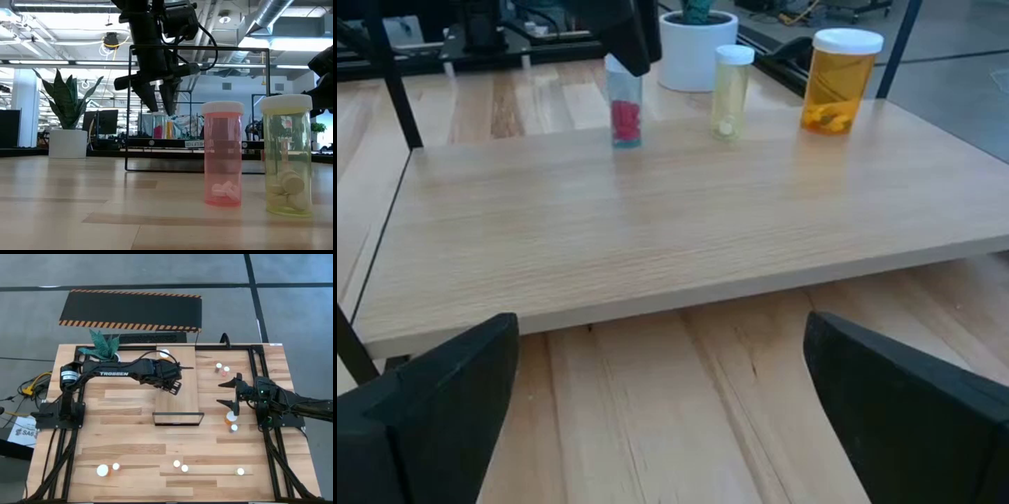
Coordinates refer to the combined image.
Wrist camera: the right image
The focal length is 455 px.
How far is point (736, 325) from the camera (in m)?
0.271
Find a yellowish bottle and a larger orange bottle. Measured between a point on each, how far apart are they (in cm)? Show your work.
Yellowish bottle: at (732, 90), depth ≈ 34.4 cm
Larger orange bottle: at (840, 81), depth ≈ 34.4 cm
Gap in the image plane ≈ 8.3 cm
Depth gap = 34.4 - 34.4 = 0.0 cm
Total distance = sqrt(gap in the image plane^2 + depth gap^2) = sqrt(8.3^2 + 0.0^2) = 8.3 cm
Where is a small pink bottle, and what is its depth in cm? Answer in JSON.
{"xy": [627, 118], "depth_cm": 33.8}
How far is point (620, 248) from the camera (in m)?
0.261
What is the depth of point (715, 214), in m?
0.287
